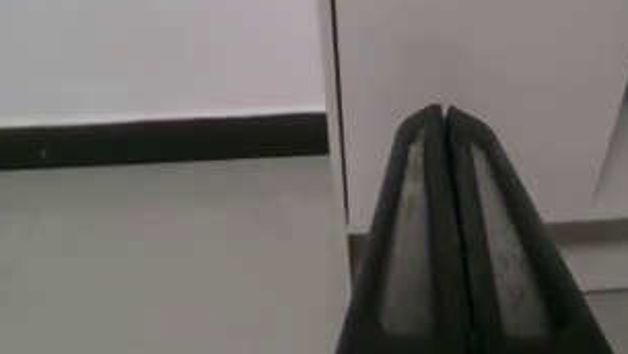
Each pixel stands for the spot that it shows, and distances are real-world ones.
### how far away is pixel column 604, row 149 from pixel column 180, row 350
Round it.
Around 48 centimeters, point to point.

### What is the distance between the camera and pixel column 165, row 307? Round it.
It's about 79 centimeters away.

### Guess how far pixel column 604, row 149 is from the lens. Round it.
It's roughly 58 centimeters from the lens.

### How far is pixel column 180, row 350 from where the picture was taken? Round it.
Depth: 75 centimeters.

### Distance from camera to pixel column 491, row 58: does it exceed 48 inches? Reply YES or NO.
NO

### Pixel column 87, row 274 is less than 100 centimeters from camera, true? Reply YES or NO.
YES

